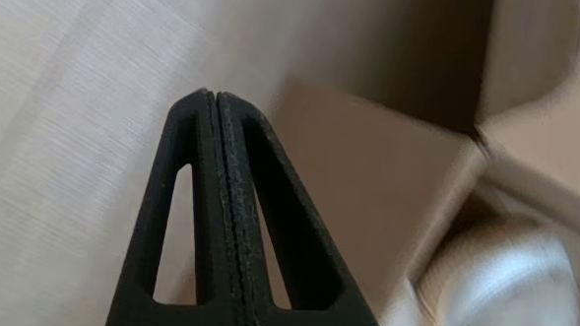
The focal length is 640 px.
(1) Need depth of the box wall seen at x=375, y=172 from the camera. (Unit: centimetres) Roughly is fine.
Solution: 25 cm
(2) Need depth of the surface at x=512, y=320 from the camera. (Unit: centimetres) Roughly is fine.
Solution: 31 cm
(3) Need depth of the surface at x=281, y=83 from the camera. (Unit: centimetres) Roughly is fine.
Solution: 31 cm
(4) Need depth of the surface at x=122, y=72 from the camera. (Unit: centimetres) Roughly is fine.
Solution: 27 cm
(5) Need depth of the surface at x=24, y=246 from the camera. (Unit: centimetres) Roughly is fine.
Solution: 27 cm
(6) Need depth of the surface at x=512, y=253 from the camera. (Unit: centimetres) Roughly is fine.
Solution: 30 cm
